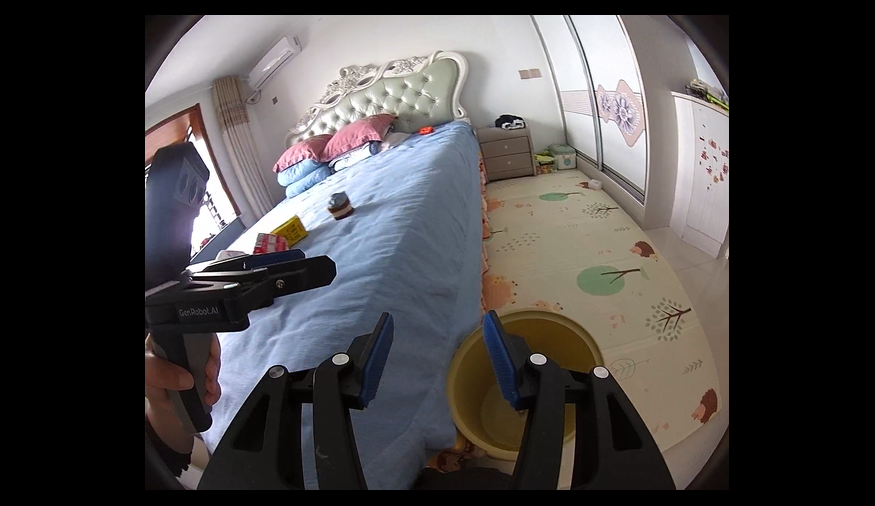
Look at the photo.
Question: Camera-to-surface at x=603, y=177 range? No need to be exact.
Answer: The depth of the surface at x=603, y=177 is 1129 mm.

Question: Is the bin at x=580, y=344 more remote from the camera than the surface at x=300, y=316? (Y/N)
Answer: Y

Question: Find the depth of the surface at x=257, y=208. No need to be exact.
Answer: Seen from the camera, the surface at x=257, y=208 lies at a depth of 1905 mm.

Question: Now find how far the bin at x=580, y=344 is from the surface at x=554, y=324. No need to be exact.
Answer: As the crow flies, the surface at x=554, y=324 to the bin at x=580, y=344 is 71 mm.

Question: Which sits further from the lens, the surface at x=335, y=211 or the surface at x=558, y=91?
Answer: Of the surface at x=558, y=91 and the surface at x=335, y=211, the more remote from the camera is the surface at x=558, y=91.

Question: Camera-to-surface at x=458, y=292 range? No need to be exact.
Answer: From the lens, the surface at x=458, y=292 is about 425 mm away.

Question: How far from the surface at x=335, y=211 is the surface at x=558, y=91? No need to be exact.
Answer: The actual distance between the surface at x=558, y=91 and the surface at x=335, y=211 is close to 2090 mm.

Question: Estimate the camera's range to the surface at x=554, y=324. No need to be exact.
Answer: The depth at the surface at x=554, y=324 is 392 mm.

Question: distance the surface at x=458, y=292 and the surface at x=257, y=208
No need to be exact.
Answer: The estimated distance from the surface at x=257, y=208 to the surface at x=458, y=292 is 2625 mm.

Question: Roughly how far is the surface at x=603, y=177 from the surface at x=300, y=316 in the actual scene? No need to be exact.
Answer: The direct distance between the surface at x=603, y=177 and the surface at x=300, y=316 works out to 1695 mm.

